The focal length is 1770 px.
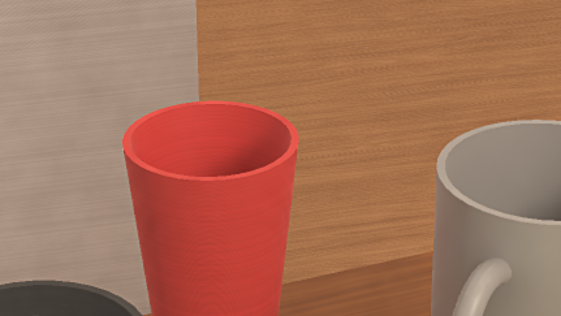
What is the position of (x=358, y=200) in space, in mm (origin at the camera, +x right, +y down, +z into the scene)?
(105, 58, 2371)

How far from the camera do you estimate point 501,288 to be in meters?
0.63

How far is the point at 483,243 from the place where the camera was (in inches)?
24.54

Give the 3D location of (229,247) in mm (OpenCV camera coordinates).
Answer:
(-20, 35, 686)

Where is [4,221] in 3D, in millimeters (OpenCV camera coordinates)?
(-299, 69, 1924)

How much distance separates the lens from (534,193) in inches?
27.29

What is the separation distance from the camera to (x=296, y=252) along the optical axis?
7.383 feet

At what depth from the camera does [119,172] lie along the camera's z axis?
1.93m

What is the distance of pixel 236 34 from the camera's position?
2869 millimetres

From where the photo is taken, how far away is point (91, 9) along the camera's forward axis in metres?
1.84

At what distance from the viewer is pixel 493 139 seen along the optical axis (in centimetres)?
67.8

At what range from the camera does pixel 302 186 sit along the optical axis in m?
2.41
